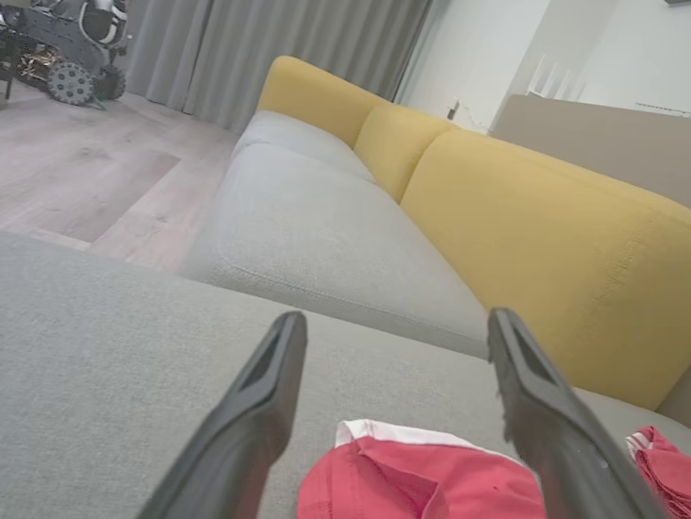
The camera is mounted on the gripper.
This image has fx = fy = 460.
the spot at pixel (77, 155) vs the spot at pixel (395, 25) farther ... The spot at pixel (395, 25).
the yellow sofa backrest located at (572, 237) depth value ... 31.9 in.
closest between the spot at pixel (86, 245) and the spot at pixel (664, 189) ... The spot at pixel (664, 189).
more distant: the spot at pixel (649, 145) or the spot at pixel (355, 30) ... The spot at pixel (355, 30).
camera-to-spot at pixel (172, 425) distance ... 11.8 in.
